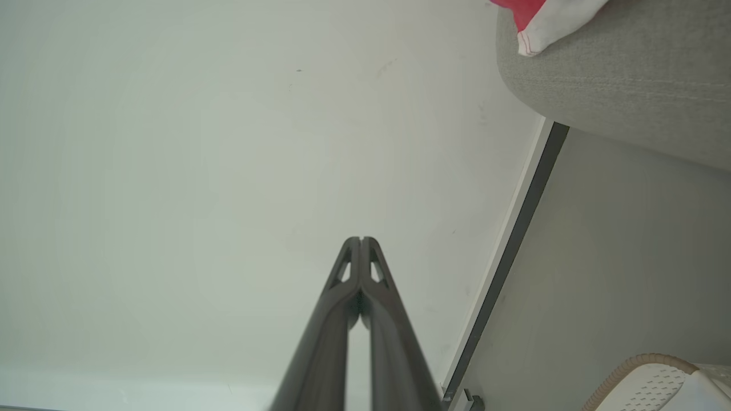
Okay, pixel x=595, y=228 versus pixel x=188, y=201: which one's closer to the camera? Pixel x=595, y=228.
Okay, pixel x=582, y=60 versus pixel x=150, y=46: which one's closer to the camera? Pixel x=582, y=60.
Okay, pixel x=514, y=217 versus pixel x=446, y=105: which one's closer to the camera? Pixel x=446, y=105.
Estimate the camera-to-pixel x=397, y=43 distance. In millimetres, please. 510 millimetres.
